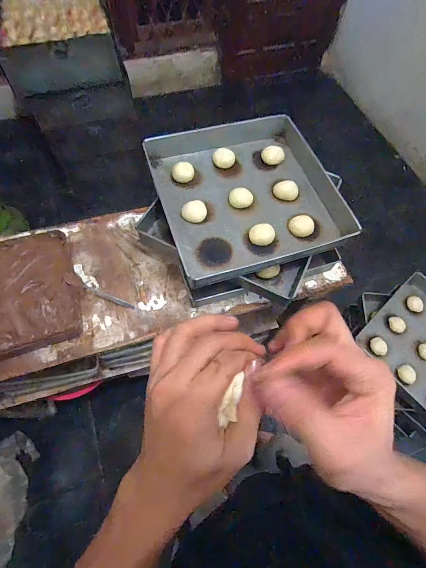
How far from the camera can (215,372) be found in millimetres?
213

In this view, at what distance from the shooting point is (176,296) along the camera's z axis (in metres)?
0.80

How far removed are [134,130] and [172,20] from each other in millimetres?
938

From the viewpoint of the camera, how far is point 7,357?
2.258 ft

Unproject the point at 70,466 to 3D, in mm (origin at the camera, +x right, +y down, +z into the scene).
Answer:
(-631, 811, 1354)

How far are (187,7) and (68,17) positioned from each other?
99.4cm

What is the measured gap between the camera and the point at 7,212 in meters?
1.65

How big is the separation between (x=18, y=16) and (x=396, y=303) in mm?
1995

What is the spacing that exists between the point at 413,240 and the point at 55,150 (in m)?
2.12

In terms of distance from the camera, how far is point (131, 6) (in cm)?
191.8

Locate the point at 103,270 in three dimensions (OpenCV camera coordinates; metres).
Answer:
(-0.293, -0.036, 0.816)

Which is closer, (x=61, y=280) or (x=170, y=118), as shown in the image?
(x=61, y=280)

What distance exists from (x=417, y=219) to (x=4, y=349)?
2.09 m

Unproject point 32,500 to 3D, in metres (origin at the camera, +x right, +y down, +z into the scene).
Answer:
(-0.743, 0.892, 1.254)

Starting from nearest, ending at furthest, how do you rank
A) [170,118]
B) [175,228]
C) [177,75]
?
[175,228] → [170,118] → [177,75]

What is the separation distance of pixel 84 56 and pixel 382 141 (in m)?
1.80

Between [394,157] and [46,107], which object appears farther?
[394,157]

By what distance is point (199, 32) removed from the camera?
207.2 centimetres

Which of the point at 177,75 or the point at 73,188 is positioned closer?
the point at 73,188

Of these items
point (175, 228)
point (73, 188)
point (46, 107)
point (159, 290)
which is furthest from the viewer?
point (73, 188)

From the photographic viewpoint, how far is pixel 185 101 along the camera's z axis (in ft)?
6.43

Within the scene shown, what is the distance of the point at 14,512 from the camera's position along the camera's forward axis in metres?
1.20

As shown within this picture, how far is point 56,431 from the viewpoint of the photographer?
1352 millimetres
